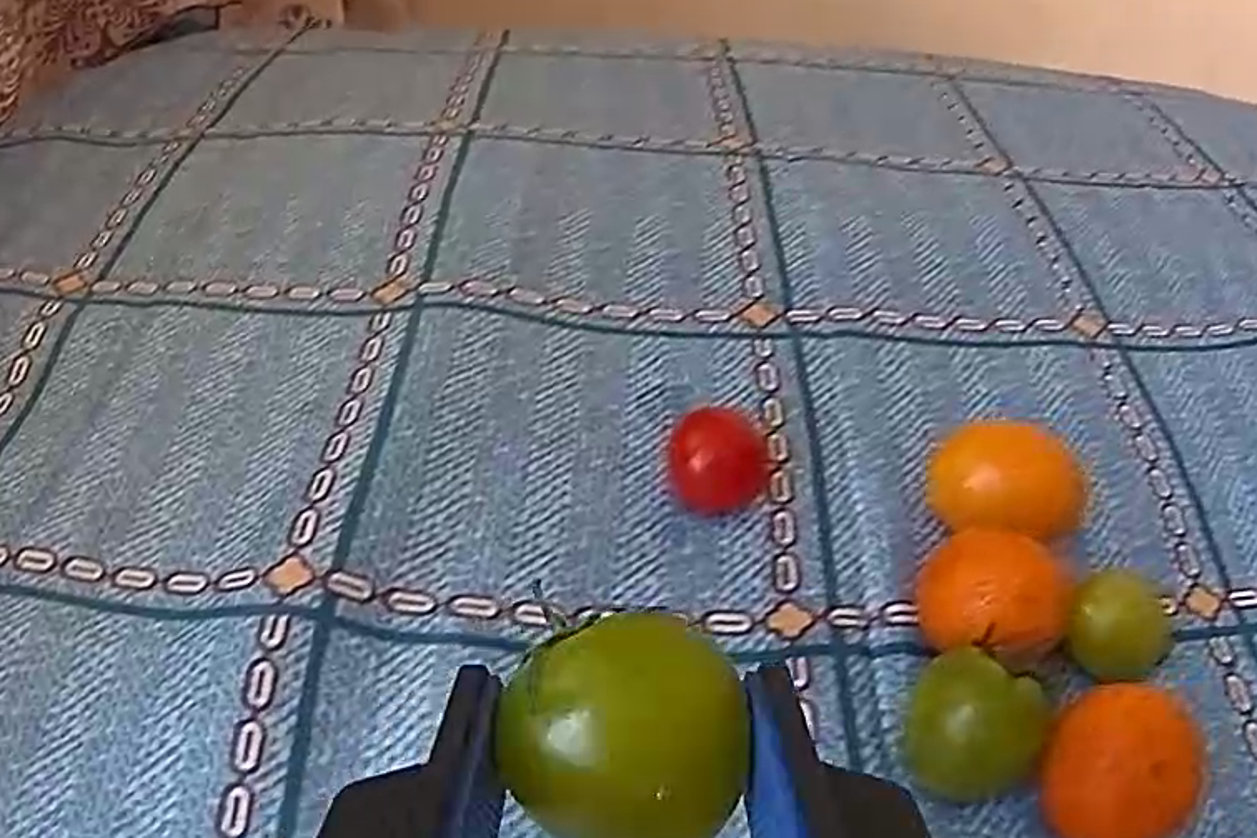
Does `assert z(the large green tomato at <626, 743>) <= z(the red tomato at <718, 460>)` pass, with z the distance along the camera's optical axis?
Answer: yes
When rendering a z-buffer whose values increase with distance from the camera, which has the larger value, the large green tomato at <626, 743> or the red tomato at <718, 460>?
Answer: the red tomato
